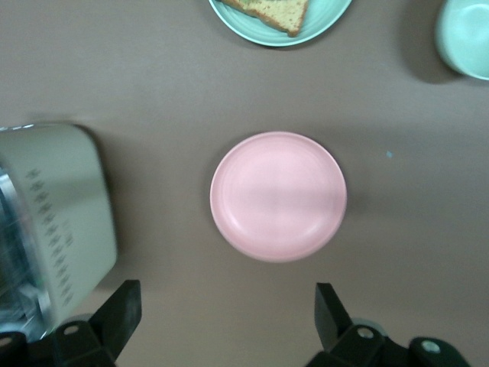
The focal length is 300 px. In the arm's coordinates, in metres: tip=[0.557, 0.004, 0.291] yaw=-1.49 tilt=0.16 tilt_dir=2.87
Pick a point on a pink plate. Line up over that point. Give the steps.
Pink plate: pixel (279, 187)
Going straight down, the gripper lands at: (251, 181)
Error right in the picture ≈ 0.043 m
Error up in the picture ≈ -0.011 m
Picture right, in the arm's axes = (cos(yaw), sin(yaw)) = (cos(-1.49), sin(-1.49)) = (0.081, -0.997)
Picture up, in the arm's axes = (-sin(yaw), cos(yaw)) = (0.997, 0.081)
Move = error right × picture right + error up × picture up = 0.043 × (0.081, -0.997) + (-0.011) × (0.997, 0.081) = (-0.007, -0.044) m
Target = tip + move = (0.557, 0.004) + (-0.007, -0.044) = (0.550, -0.040) m
Length of the move = √((-0.007)² + (-0.044)²) = 0.045 m
Lined up before the move (within 0.02 m)? 0.045 ≥ 0.02, so no
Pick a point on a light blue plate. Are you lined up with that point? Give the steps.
Light blue plate: pixel (323, 13)
Going straight down, the gripper lands at: (251, 181)
Error right in the picture ≈ 0.098 m
Error up in the picture ≈ 0.224 m
Picture right, in the arm's axes = (cos(yaw), sin(yaw)) = (cos(-1.49), sin(-1.49)) = (0.081, -0.997)
Picture up, in the arm's axes = (-sin(yaw), cos(yaw)) = (0.997, 0.081)
Move = error right × picture right + error up × picture up = 0.098 × (0.081, -0.997) + 0.224 × (0.997, 0.081) = (0.231, -0.080) m
Target = tip + move = (0.557, 0.004) + (0.231, -0.080) = (0.788, -0.076) m
Length of the move = √(0.231² + (-0.080)²) = 0.244 m
Lined up (within 0.02 m)? 0.244 ≥ 0.02, so no
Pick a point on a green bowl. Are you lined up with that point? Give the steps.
Green bowl: pixel (462, 26)
Going straight down, the gripper lands at: (251, 181)
Error right in the picture ≈ 0.270 m
Error up in the picture ≈ 0.202 m
Picture right, in the arm's axes = (cos(yaw), sin(yaw)) = (cos(-1.49), sin(-1.49)) = (0.081, -0.997)
Picture up, in the arm's axes = (-sin(yaw), cos(yaw)) = (0.997, 0.081)
Move = error right × picture right + error up × picture up = 0.270 × (0.081, -0.997) + 0.202 × (0.997, 0.081) = (0.223, -0.253) m
Target = tip + move = (0.557, 0.004) + (0.223, -0.253) = (0.780, -0.249) m
Length of the move = √(0.223² + (-0.253)²) = 0.337 m
Lined up (within 0.02 m)? 0.337 ≥ 0.02, so no
